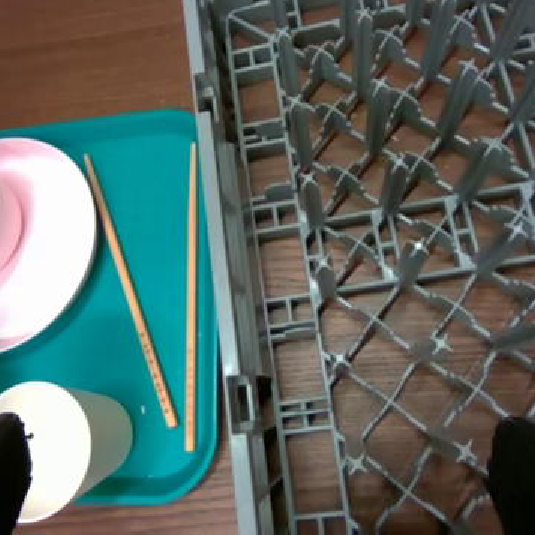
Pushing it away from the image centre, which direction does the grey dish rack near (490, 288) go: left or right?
Right.
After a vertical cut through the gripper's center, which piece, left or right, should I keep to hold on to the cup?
Left.
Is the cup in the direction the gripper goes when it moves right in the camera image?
No.
